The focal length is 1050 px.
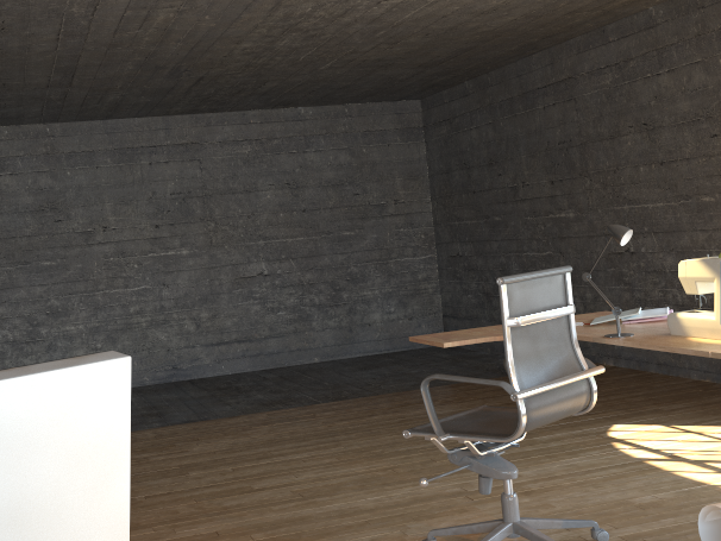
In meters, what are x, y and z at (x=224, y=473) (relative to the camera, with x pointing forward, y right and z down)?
(5.59, -0.72, 1.07)

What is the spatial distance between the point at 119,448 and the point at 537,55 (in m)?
8.06

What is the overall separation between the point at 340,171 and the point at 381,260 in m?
1.02

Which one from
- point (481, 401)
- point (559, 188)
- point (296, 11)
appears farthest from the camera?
point (559, 188)

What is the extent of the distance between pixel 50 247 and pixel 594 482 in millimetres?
6545

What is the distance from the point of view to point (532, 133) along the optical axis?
885cm

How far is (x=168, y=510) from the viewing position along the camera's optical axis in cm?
492

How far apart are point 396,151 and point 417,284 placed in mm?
1408

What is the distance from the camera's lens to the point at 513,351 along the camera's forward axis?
3554 millimetres

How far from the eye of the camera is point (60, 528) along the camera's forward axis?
93cm

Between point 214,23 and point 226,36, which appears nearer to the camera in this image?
point 214,23

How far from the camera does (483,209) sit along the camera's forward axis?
9.90 meters

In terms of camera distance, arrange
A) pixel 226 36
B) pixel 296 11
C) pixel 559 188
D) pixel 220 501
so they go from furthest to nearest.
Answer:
pixel 559 188 > pixel 226 36 > pixel 296 11 > pixel 220 501

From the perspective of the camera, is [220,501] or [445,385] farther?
[445,385]

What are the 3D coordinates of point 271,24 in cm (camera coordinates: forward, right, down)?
(632, -54, -150)

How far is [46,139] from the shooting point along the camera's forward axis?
981 cm

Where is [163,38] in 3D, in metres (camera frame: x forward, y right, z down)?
(6.40, -1.22, -1.44)

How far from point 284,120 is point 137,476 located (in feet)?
18.1

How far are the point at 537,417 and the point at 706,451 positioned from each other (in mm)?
1933

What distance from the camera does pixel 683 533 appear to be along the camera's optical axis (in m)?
3.93

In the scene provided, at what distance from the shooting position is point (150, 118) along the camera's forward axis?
10.1m

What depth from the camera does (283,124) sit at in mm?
10556
